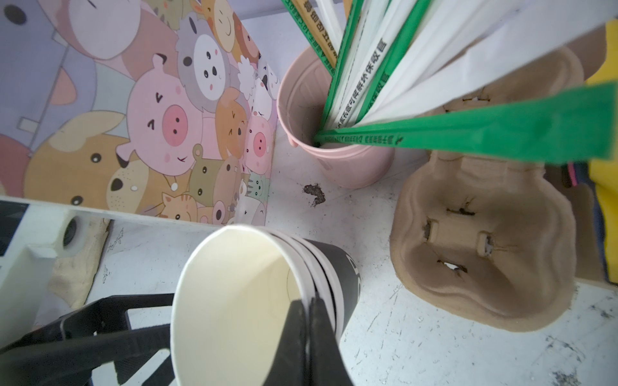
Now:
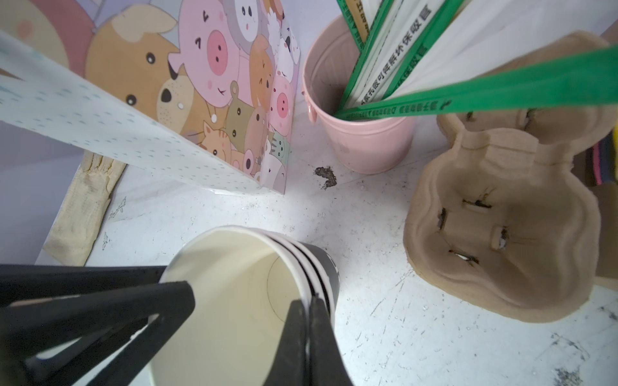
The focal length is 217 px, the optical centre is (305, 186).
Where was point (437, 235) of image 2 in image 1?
[425, 246]
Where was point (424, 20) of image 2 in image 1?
[381, 52]
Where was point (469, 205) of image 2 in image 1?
[453, 213]
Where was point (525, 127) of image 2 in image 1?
hidden
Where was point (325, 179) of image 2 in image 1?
[314, 197]
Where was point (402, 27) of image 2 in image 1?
[365, 56]
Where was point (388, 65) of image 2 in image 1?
[357, 91]
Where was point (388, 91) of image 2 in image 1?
[359, 114]
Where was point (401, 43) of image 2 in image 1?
[365, 72]
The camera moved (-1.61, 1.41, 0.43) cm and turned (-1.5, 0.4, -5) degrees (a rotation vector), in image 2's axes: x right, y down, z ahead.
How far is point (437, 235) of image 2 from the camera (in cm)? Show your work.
Match in image 1: (425, 246)
Lens distortion: small
Without the rotation = (425, 246) rotated by (1.5, -0.4, 5) degrees = (417, 250)
Shift in x = 417 - 437 = -20 px
Pixels from centre = 417 - 305 = 112 px
Depth = (focal length * move right - pixels from centre * move ahead) / shift = (217 * (-1.61) - 112 * 0.43) / (-20) = (-349.37 - 48.16) / (-20) = -397.53 / (-20) = 19.9 cm
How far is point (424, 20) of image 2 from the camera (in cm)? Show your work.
Match in image 1: (381, 52)
Lens distortion: small, but non-square pixels can throw off triangulation
Depth: about 12.1 cm
